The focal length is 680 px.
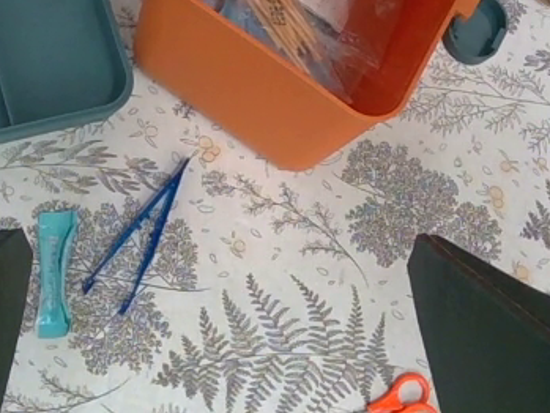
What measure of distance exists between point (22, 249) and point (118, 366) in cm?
27.5

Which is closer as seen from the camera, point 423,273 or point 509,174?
point 423,273

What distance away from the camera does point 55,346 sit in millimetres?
394

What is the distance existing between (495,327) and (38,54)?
387 mm

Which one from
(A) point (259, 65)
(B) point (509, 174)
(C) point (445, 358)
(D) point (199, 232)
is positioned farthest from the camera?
(B) point (509, 174)

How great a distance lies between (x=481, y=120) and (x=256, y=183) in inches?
7.50

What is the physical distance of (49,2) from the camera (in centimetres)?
43.4

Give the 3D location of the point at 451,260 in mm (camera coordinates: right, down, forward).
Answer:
(32, 10, 128)

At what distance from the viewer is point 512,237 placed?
51.0 centimetres

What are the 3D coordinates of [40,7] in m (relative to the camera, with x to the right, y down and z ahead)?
(-0.156, -0.132, 0.432)

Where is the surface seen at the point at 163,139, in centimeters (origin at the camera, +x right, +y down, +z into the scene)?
(-7.4, -4.5, 44.1)

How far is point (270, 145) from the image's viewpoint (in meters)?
0.435

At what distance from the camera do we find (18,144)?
411 millimetres

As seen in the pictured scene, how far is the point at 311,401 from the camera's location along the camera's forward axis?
0.435m

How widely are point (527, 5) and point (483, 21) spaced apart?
0.627ft

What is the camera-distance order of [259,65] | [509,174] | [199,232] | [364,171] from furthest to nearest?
[509,174] → [364,171] → [199,232] → [259,65]

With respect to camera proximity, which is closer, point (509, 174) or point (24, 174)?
point (24, 174)

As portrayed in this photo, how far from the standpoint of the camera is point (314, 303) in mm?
450

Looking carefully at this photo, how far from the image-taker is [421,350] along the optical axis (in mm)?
466

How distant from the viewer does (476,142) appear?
1.701 feet

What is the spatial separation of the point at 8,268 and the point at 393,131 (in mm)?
396

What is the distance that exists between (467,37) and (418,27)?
35 mm
